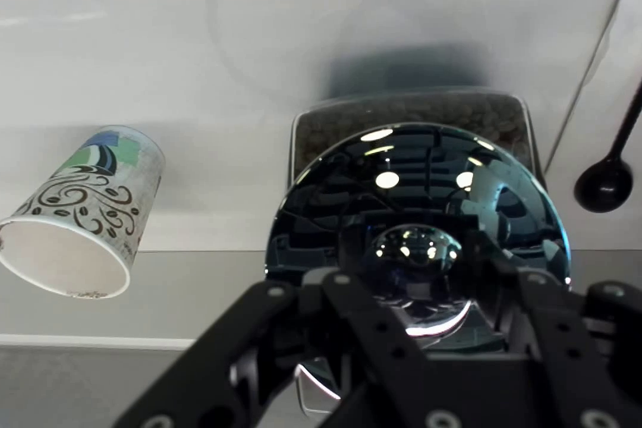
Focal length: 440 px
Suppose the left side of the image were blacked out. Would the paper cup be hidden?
yes

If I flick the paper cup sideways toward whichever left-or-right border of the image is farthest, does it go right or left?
right

